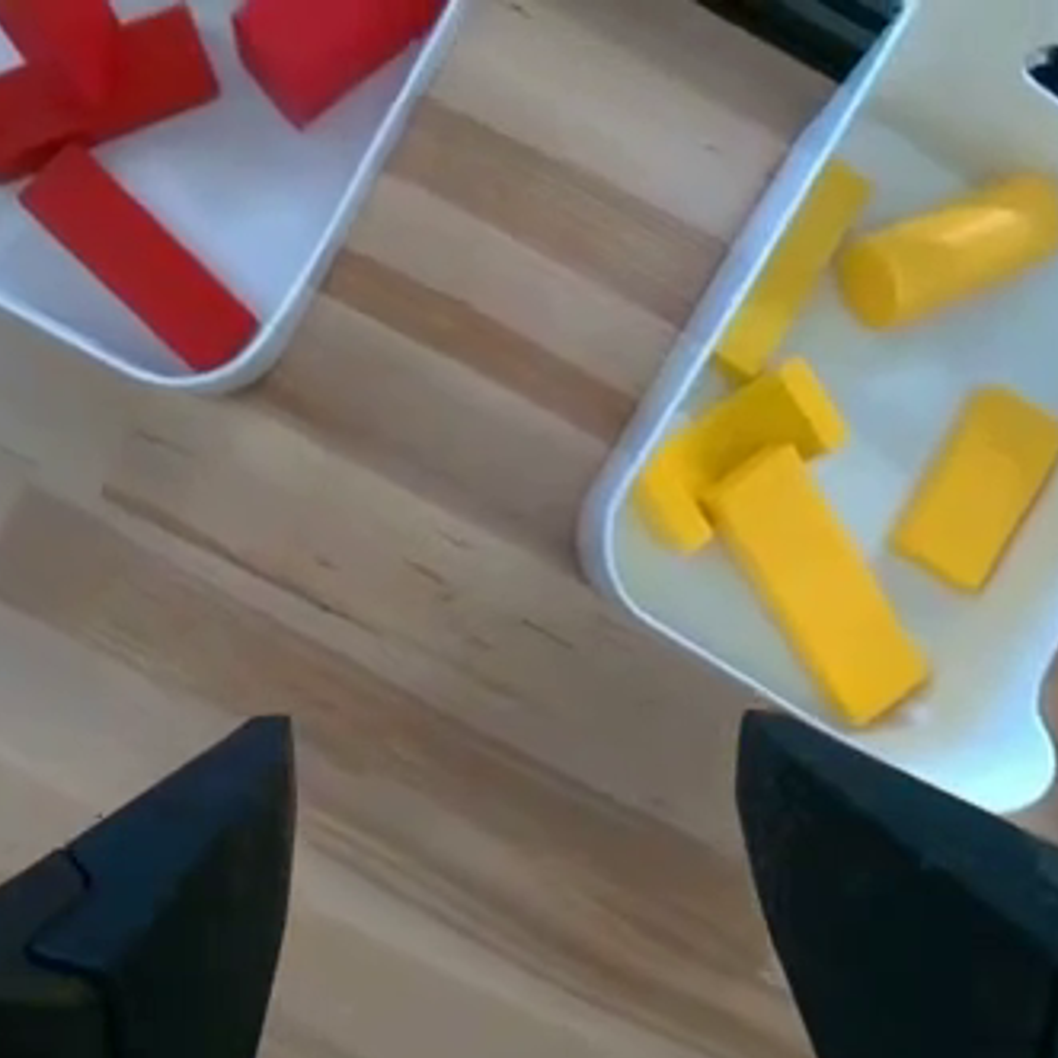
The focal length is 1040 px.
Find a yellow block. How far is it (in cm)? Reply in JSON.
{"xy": [1002, 449], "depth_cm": 34.3}
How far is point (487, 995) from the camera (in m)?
0.341
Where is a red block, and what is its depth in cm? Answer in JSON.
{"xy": [78, 202], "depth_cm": 31.0}
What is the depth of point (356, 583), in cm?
33.5
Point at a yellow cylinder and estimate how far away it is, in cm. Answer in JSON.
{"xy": [966, 244], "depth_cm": 32.2}
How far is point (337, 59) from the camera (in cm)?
30.3
